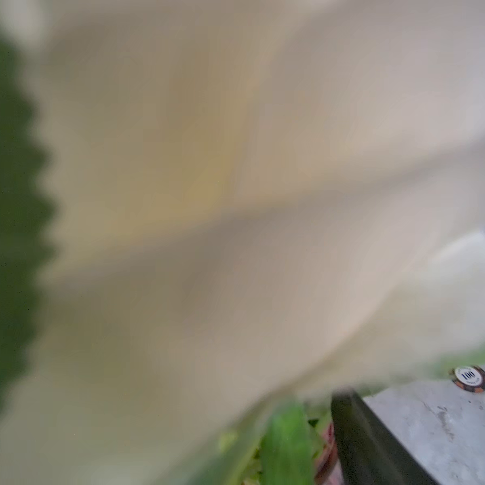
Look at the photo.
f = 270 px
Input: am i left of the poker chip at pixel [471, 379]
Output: Yes.
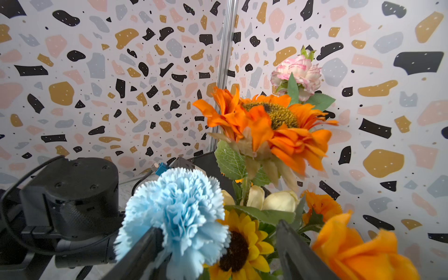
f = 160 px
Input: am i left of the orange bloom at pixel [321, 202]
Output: Yes.
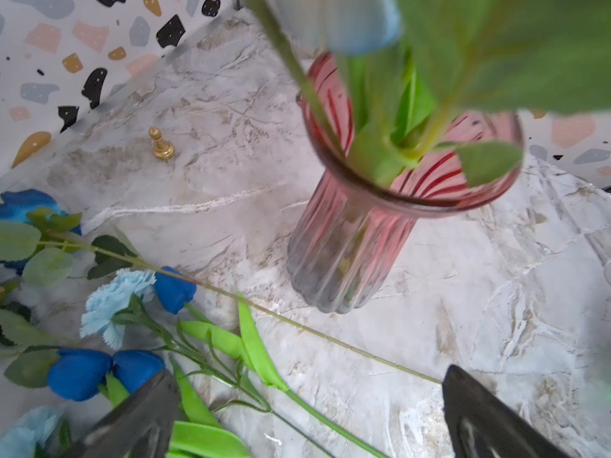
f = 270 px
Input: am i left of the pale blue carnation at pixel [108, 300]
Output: No.
